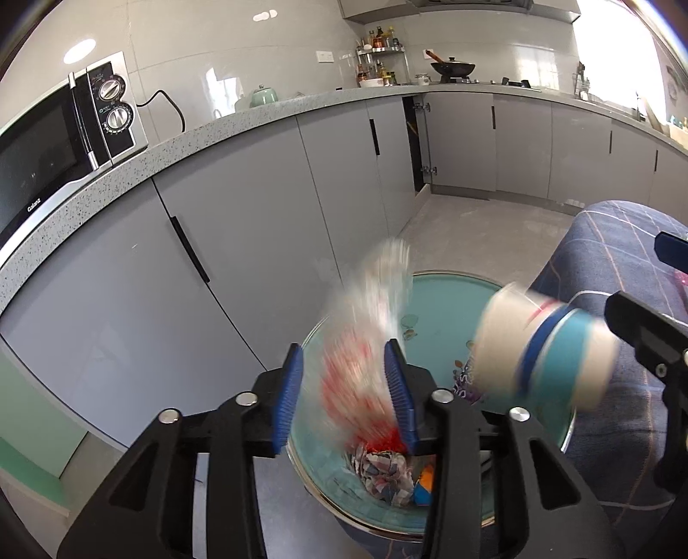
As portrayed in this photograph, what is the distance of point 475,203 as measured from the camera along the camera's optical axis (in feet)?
5.160

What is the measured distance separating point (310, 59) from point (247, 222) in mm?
1410

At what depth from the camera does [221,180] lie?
465mm

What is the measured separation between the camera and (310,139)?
643 millimetres

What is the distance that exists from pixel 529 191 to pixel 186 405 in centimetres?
202.4

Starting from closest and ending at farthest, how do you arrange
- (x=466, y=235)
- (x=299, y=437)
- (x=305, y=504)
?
(x=299, y=437)
(x=305, y=504)
(x=466, y=235)

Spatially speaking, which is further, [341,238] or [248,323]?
[341,238]

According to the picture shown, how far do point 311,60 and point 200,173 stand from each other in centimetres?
142.2

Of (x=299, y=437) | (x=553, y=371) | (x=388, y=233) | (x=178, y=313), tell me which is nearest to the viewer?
(x=553, y=371)

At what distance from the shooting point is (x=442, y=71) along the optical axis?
1.276 metres

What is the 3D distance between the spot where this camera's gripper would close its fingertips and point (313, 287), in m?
0.677

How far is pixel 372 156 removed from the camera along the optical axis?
0.932 metres

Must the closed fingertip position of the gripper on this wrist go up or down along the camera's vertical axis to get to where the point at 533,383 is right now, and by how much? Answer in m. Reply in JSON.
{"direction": "down", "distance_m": 0.020}

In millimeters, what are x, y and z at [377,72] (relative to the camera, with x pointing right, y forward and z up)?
(299, 1650, 1711)

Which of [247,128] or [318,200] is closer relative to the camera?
[247,128]

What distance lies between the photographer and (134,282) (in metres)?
0.358

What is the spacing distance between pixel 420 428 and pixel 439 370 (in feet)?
0.921

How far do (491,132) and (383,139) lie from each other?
86.7 cm

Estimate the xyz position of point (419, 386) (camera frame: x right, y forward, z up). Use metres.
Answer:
(0.027, 0.083, -0.036)

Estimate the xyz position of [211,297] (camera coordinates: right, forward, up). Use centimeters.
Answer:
(-26.9, 51.0, -3.1)

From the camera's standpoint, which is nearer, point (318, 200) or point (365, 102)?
point (318, 200)

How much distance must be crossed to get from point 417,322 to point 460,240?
1192 millimetres

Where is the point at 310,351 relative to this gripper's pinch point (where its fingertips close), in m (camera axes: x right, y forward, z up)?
(-0.025, 0.085, -0.022)

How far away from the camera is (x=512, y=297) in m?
0.139

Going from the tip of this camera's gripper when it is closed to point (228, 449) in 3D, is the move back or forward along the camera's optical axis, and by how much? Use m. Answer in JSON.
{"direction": "back", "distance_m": 0.078}

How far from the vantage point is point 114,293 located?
32.6 centimetres

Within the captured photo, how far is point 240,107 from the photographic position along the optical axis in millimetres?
984
